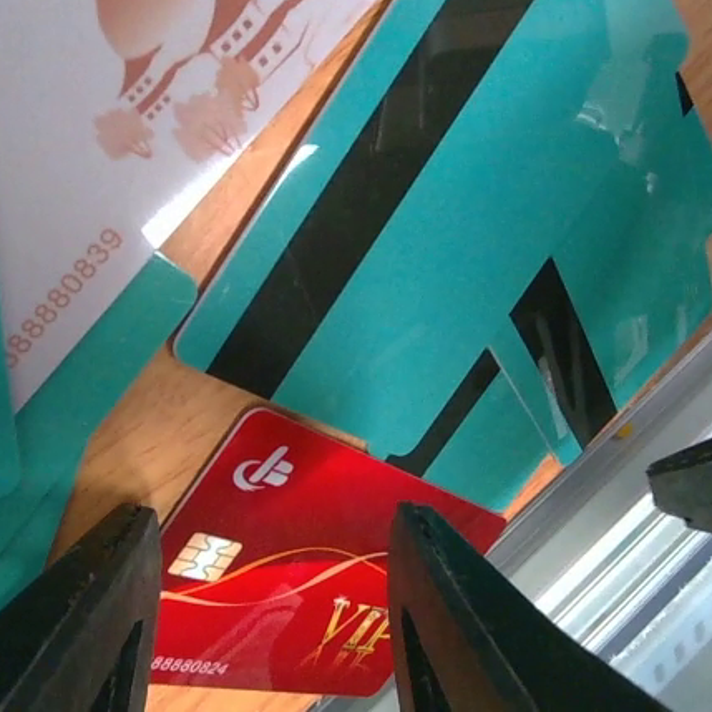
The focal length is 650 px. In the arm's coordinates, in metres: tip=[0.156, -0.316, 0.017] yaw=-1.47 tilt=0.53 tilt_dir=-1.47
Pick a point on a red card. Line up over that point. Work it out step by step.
Red card: at (276, 541)
Going straight down, the gripper lands at: (242, 498)
Error right in the picture: about 0.006 m
Error up in the picture: about -0.013 m
Picture right, in the arm's axes = (cos(yaw), sin(yaw)) = (cos(-1.47), sin(-1.47)) = (0.101, -0.995)
Picture up, in the arm's axes = (-sin(yaw), cos(yaw)) = (0.995, 0.101)
Move = error right * picture right + error up * picture up = 0.006 * (0.101, -0.995) + (-0.013) * (0.995, 0.101) = (-0.012, -0.007) m
Target = tip + move = (0.156, -0.316) + (-0.012, -0.007) = (0.144, -0.323) m
Length of the move = sqrt((-0.012)^2 + (-0.007)^2) = 0.014 m
Already lined up (within 0.02 m)? 0.014 < 0.02, so yes
